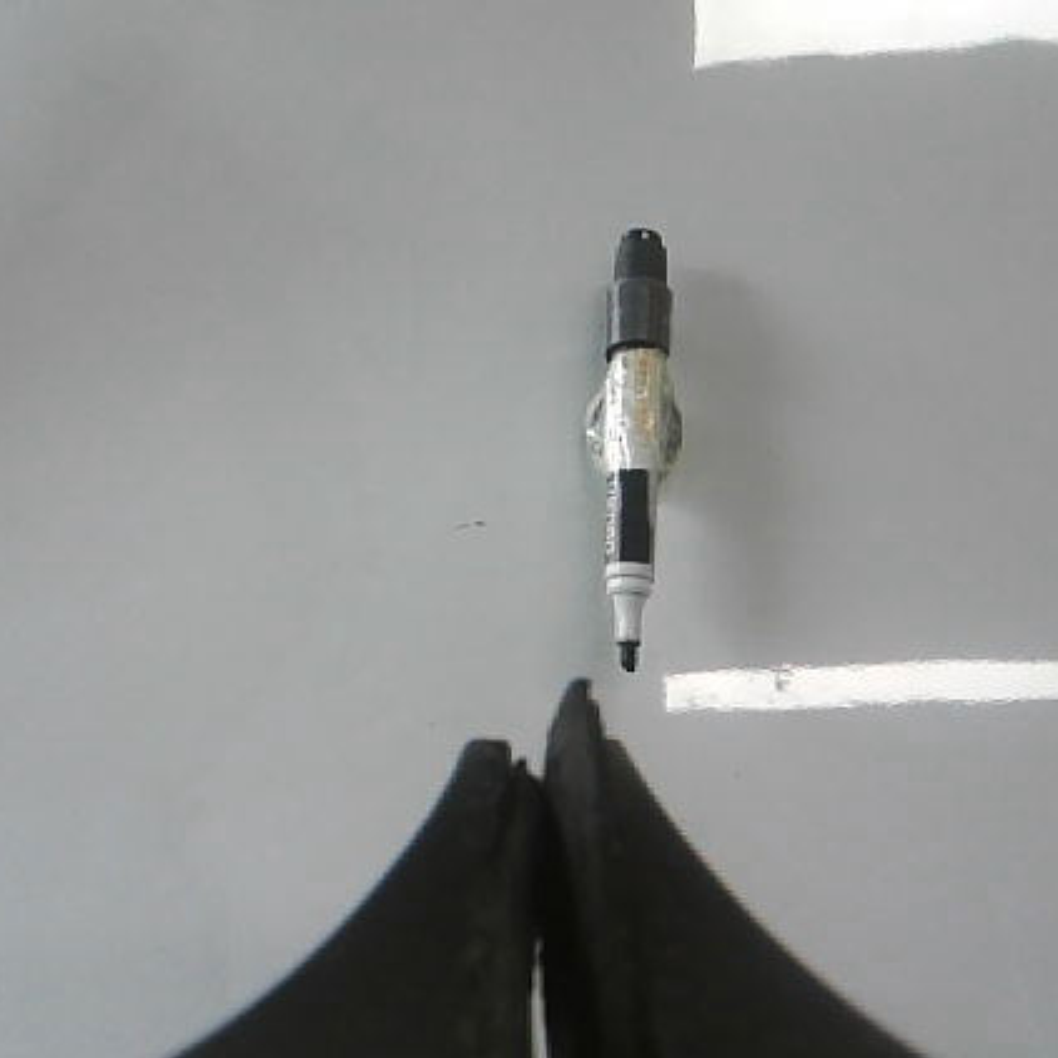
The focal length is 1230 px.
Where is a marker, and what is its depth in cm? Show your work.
Pixel: (633, 419)
Edge pixels: (634, 229), (634, 670)
Size in the image = 670 − 229 = 441 px
Actual size ≈ 13.6 cm
Depth = focal length × actual size / size in the image = 1230 × 13.6 / 441 = 37.9 cm
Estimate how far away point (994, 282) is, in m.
0.393
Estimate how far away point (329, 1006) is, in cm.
7.2
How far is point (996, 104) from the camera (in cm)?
40.7
